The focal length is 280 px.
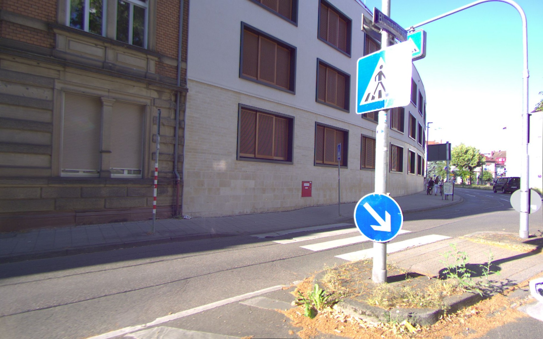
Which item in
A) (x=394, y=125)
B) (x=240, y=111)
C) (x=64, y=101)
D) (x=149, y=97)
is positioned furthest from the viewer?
(x=394, y=125)

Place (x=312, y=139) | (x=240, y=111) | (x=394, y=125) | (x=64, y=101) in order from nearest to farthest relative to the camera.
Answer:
(x=64, y=101) → (x=240, y=111) → (x=312, y=139) → (x=394, y=125)

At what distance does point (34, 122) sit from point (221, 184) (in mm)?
5390

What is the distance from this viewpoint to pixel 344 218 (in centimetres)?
1034

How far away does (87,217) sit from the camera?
7540 mm

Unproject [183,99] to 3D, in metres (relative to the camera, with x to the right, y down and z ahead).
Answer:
(-2.96, -2.29, 9.19)

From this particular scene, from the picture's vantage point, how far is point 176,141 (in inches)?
355

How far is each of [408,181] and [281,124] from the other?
55.5 feet

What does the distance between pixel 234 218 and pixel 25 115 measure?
20.2 feet

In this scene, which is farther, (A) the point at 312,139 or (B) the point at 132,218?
(A) the point at 312,139

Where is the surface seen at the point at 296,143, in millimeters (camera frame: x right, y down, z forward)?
(1044, -1213, 12641)

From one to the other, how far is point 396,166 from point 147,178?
20.1 m

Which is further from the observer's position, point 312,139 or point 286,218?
point 312,139

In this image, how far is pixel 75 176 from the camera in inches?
291

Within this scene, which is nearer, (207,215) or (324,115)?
(207,215)

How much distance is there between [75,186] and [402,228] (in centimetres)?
914

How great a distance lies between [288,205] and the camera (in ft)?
40.7

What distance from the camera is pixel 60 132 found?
741cm

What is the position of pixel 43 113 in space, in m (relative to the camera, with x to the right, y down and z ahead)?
(-5.77, -1.41, 6.99)

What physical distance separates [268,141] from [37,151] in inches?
295

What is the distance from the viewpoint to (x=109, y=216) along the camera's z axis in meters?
7.84

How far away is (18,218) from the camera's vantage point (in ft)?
21.9

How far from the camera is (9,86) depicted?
21.6 ft
